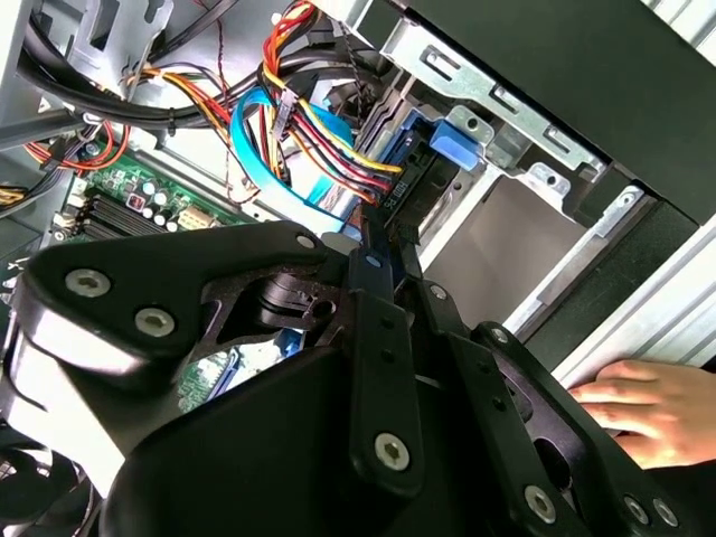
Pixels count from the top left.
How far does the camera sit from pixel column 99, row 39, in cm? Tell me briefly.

Roughly 22.7 cm.

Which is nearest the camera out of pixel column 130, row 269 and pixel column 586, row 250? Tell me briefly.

pixel column 130, row 269

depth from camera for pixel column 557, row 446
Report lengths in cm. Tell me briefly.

It's about 9.6 cm away.

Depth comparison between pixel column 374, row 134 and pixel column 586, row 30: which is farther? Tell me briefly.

Pixel column 374, row 134 lies farther out.

